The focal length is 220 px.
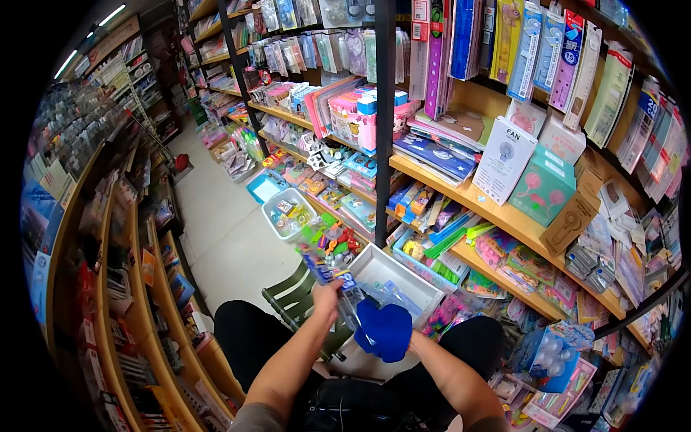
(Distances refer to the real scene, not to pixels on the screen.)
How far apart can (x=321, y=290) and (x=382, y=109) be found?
1.398ft

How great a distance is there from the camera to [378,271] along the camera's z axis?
1002 millimetres

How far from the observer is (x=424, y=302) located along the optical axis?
88.2 centimetres

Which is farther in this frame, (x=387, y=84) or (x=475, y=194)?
(x=475, y=194)

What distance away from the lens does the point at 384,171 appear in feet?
2.00

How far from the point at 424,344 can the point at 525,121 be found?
0.56 metres

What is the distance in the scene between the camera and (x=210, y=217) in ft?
4.15

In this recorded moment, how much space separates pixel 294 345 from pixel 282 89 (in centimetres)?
93.3

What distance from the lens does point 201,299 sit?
35.43 inches

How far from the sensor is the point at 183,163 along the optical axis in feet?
5.88

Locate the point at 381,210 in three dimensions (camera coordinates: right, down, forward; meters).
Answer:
(0.076, -0.022, 0.749)

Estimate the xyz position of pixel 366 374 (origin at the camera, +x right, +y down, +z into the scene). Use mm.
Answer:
(30, 628, 719)

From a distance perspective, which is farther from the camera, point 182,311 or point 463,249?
point 182,311

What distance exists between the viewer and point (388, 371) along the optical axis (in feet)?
2.37

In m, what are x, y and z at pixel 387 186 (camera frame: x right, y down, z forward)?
(0.086, -0.093, 0.665)

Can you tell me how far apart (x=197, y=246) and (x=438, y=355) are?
1.42 meters

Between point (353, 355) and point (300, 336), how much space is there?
0.55 meters

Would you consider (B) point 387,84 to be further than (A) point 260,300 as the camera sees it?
No

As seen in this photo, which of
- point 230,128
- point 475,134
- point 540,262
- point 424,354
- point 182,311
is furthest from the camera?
point 230,128

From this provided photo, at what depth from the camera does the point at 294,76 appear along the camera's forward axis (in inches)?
39.57

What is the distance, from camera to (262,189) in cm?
133.3

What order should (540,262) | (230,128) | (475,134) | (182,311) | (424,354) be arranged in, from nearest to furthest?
(424,354) < (475,134) < (540,262) < (182,311) < (230,128)

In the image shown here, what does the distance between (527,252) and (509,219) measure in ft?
0.72
